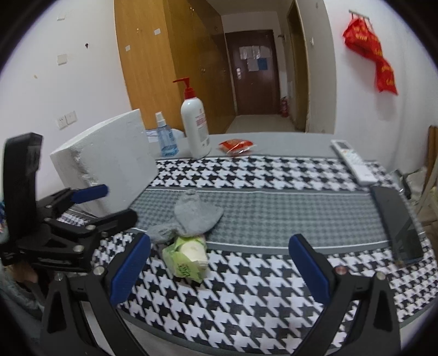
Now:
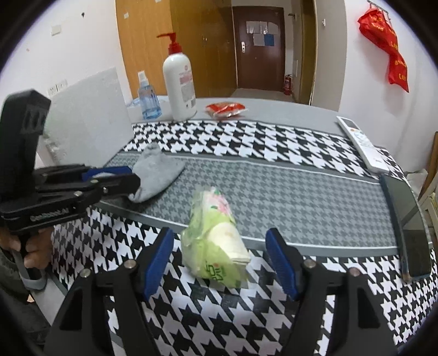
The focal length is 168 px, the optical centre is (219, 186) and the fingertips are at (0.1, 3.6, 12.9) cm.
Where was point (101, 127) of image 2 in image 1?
[130, 164]
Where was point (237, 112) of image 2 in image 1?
[247, 149]
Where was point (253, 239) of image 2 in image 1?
[274, 248]
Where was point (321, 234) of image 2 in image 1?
[323, 239]
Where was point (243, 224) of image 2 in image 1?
[265, 238]
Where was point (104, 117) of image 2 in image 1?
[133, 157]
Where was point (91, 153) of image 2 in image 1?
[124, 188]
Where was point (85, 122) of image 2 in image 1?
[118, 161]
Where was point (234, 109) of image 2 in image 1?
[244, 146]
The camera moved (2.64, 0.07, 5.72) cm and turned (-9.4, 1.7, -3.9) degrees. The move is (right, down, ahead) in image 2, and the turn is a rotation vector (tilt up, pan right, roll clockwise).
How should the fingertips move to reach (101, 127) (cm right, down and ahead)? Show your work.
In image 1: (130, 164)
Lens distortion: too large to triangulate
Depth by eye ≈ 22.1 cm
Right of the camera ≈ -20.0 cm
Down from the camera ≈ -10.0 cm
From the fingertips = (right, down, depth) - fingertips = (-20.0, -10.0, 22.1) - (0.1, 3.6, 12.9) = (-20.1, -13.6, 9.2) cm
Between the fingers? no
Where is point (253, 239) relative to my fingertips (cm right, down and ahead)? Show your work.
In image 1: (274, 248)
Lens distortion: too large to triangulate
Depth by eye ≈ 14.0 cm
Right of the camera ≈ 3.0 cm
Down from the camera ≈ 4.7 cm
From the fingertips = (right, down, depth) - fingertips = (3.0, 4.7, 14.0) - (0.1, 3.6, 12.9) = (2.9, 1.1, 1.1) cm
Between the fingers? maybe
